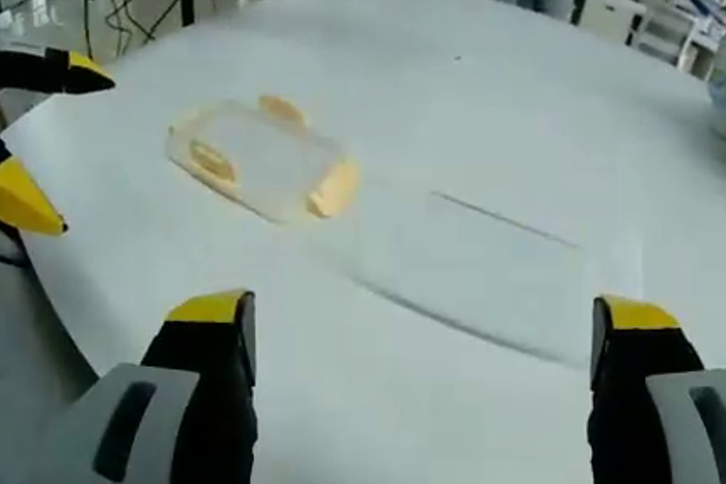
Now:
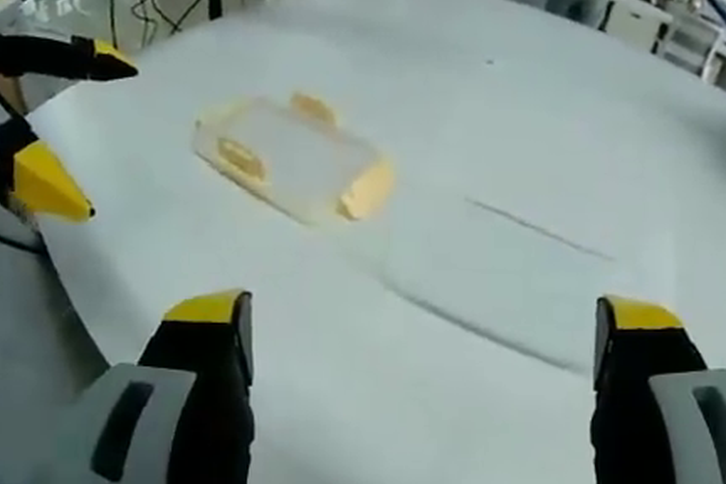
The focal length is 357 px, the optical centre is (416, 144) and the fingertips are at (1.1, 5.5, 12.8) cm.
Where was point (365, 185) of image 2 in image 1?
[334, 184]
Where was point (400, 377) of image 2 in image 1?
[376, 371]
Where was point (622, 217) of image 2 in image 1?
[593, 208]
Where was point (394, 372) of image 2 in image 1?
[370, 366]
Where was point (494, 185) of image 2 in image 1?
[463, 180]
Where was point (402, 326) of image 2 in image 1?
[375, 321]
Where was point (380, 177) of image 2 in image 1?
[348, 175]
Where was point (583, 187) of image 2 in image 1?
[553, 179]
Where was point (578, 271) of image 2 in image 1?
[550, 262]
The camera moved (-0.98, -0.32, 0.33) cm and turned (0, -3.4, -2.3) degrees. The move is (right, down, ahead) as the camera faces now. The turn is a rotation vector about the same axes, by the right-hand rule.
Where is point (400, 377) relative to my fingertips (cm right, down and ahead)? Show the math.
Same point in image 1: (376, 371)
Lens distortion: too large to triangulate
Estimated depth: about 17.1 cm
Right of the camera: about -0.9 cm
Down from the camera: about 13.2 cm
From the fingertips = (right, down, depth) - fingertips = (-0.9, 13.2, 17.1) - (1.1, 5.5, 12.8) = (-2.0, 7.7, 4.3) cm
If I closed now, would that point be between the fingertips? no
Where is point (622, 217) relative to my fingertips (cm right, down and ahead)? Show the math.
Same point in image 1: (593, 208)
Lens distortion: too large to triangulate
Estimated depth: about 30.4 cm
Right of the camera: about 20.2 cm
Down from the camera: about 7.2 cm
From the fingertips = (right, down, depth) - fingertips = (20.2, 7.2, 30.4) - (1.1, 5.5, 12.8) = (19.1, 1.7, 17.6) cm
If I closed now, would that point be between the fingertips? no
